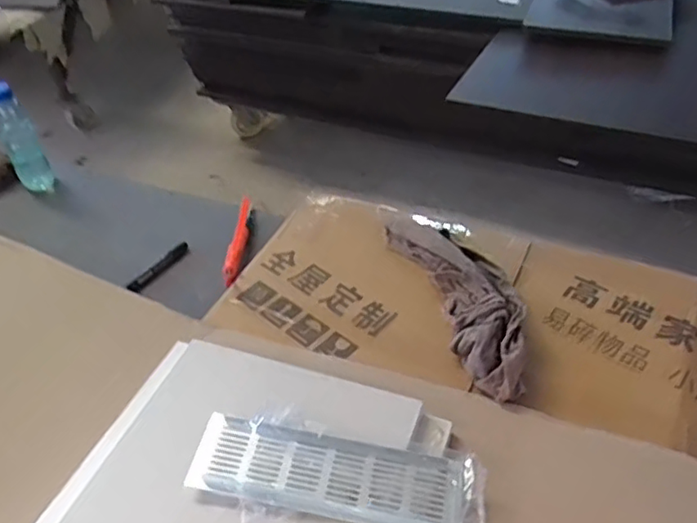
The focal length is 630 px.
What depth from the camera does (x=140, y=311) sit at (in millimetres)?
800

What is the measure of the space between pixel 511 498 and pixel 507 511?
0.01 metres

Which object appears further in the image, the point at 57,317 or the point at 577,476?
the point at 57,317

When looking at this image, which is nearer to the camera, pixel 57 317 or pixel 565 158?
pixel 57 317

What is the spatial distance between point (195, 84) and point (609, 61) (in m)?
1.50

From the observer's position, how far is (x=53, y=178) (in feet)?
3.91

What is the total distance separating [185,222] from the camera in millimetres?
1025

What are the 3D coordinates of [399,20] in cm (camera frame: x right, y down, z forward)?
(15.7, -73.7, 194.2)

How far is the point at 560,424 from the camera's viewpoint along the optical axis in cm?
66.2

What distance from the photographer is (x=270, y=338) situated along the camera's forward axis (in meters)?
0.77

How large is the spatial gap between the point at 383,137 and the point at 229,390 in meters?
1.76

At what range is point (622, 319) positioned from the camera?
2.548 feet

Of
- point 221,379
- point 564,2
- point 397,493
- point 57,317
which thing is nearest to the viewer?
point 397,493

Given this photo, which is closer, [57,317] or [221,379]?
[221,379]

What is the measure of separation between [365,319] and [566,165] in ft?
4.34

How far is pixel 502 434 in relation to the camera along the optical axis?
65.2 cm

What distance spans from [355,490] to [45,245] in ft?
2.11

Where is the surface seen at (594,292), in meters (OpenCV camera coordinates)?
(0.315, 0.039, 0.820)

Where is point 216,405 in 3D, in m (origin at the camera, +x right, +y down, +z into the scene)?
(-0.144, 0.157, 0.684)

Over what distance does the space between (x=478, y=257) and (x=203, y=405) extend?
1.291 ft

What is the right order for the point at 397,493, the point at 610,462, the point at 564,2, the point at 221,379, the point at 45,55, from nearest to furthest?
the point at 397,493, the point at 610,462, the point at 221,379, the point at 564,2, the point at 45,55

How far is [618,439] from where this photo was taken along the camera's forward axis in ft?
2.13

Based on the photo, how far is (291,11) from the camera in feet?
6.72
